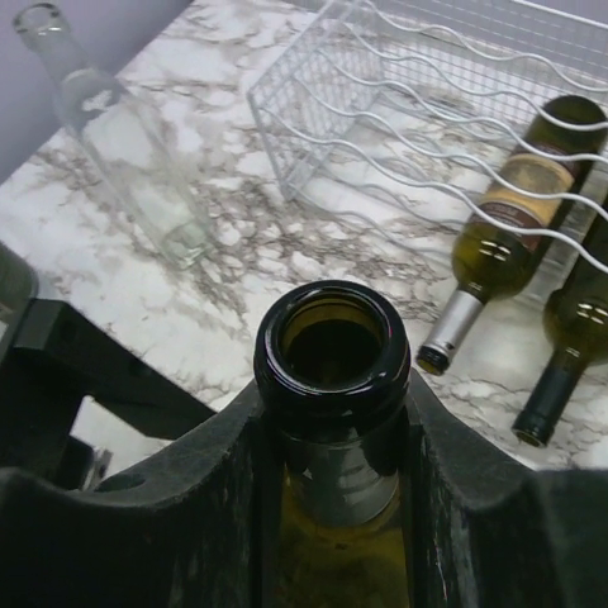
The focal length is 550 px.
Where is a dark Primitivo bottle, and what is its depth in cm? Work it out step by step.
Position in the image: (333, 351)
Edge pixels: (276, 443), (403, 443)
Size in the image = 403 - 276 = 127 px
Physical size ≈ 2.6 cm
Distance from the camera = focal length × physical size / size in the image = 550 × 2.6 / 127 = 11.3 cm
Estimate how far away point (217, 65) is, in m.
0.693
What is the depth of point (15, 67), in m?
0.636
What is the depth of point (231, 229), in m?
0.572
